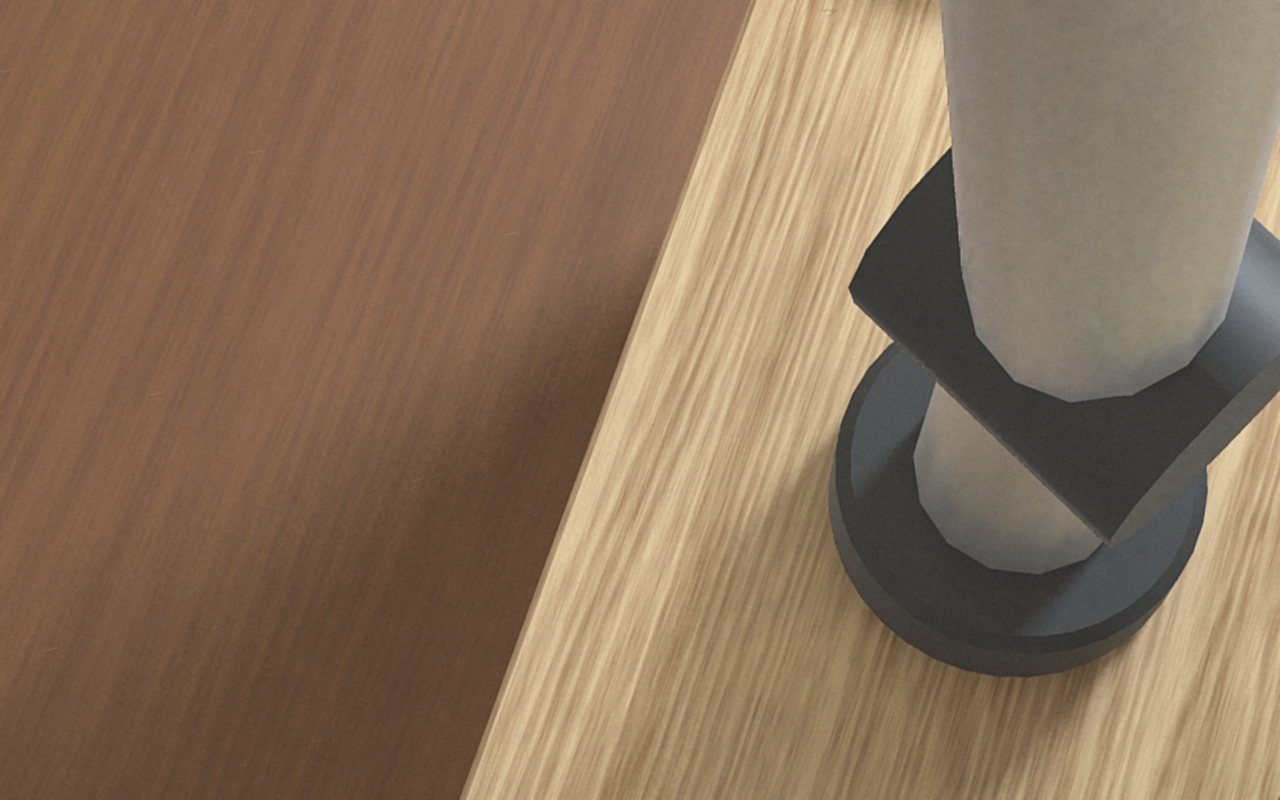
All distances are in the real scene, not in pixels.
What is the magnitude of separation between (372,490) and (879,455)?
906mm

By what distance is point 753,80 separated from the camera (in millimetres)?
927

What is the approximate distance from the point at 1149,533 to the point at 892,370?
8.4 centimetres

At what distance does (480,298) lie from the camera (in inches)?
69.69

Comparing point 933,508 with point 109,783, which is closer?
point 933,508

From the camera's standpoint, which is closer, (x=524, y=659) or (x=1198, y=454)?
(x=1198, y=454)

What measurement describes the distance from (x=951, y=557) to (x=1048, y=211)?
0.311 metres

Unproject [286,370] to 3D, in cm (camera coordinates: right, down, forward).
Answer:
(-20.1, -1.7, 175.5)

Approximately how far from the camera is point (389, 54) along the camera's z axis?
1.819 metres

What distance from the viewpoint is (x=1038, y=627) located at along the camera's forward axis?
0.838 m

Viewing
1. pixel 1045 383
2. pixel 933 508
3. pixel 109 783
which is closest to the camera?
pixel 1045 383

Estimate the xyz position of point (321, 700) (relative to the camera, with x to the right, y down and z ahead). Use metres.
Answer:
(-0.175, 0.165, 1.694)

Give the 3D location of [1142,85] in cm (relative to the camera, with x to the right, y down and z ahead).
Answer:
(7.5, -4.7, 46.0)

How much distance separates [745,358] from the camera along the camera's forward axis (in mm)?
899

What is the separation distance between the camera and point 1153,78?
0.456 meters

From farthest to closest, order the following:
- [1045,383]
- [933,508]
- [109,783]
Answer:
[109,783], [933,508], [1045,383]

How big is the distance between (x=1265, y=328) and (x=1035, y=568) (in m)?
0.167

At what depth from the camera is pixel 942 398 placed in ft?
2.578

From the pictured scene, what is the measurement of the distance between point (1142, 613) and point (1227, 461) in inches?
2.76

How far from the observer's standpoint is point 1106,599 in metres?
0.841

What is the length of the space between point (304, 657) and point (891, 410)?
2.928 feet

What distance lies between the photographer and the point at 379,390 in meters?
1.752

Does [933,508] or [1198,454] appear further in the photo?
[933,508]
